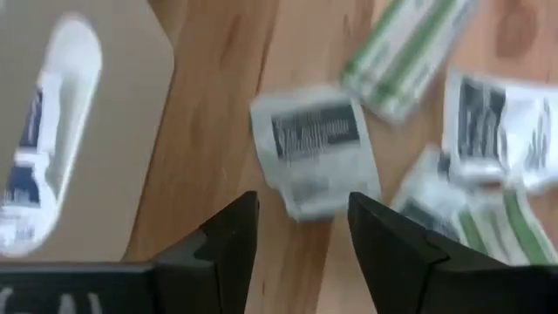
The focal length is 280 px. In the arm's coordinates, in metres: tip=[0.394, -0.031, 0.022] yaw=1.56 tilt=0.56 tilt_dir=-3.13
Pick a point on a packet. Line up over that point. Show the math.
Packet: at (309, 123)
Going straight down, the gripper lands at: (304, 209)
Error right in the image ≈ 0.003 m
Error up in the image ≈ 0.038 m
Image right, in the arm's axes = (cos(yaw), sin(yaw)) = (cos(1.56), sin(1.56)) = (0.011, 1.000)
Image up, in the arm's axes = (-sin(yaw), cos(yaw)) = (-1.000, 0.011)
Move = error right × image right + error up × image up = 0.003 × (0.011, 1.000) + 0.038 × (-1.000, 0.011) = (-0.038, 0.003) m
New position = tip + move = (0.394, -0.031) + (-0.038, 0.003) = (0.356, -0.028) m
Distance to move = √((-0.038)² + 0.003²) = 0.038 m
Lined up before the move (within 0.02 m)? 0.038 ≥ 0.02, so no
